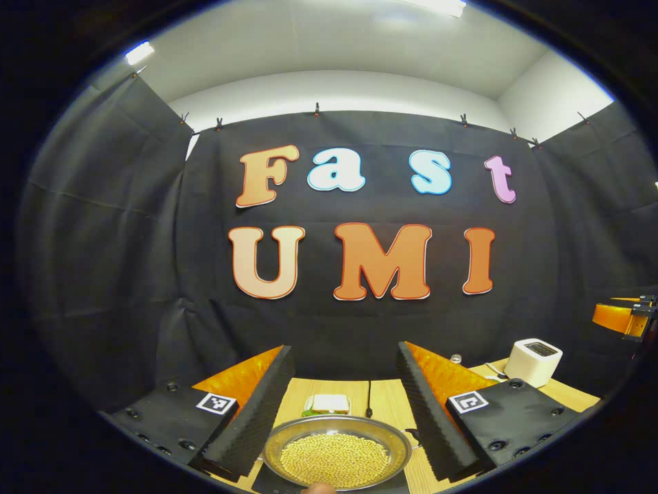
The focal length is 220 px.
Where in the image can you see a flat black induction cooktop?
(266, 482)

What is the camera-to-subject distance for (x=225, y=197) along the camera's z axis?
87.1 cm

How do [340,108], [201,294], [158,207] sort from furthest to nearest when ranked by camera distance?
[340,108] → [201,294] → [158,207]

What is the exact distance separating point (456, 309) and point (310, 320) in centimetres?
55.1

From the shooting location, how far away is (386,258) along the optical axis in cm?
75.4

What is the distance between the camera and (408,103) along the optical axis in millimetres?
936

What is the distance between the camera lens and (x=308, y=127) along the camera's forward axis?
0.864 metres

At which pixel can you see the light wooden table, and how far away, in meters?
(383,405), 0.523 meters

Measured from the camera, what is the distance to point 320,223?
2.637 feet

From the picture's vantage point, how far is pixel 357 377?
74.6cm

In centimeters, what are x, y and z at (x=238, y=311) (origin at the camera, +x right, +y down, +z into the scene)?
(-37.4, 29.6, 82.6)

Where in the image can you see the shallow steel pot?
(338, 453)

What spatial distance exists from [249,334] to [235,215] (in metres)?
0.555

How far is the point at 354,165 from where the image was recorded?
0.808m

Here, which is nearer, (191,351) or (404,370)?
(404,370)

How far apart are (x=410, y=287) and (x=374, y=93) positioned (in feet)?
3.954

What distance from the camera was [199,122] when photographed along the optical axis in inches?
43.58

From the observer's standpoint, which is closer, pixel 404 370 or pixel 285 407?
pixel 404 370

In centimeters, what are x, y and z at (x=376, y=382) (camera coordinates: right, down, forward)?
(17.3, 58.5, 69.1)

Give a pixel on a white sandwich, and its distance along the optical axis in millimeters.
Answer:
(327, 403), 498 millimeters

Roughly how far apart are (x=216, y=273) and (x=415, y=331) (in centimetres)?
83.5

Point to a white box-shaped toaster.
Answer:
(536, 361)
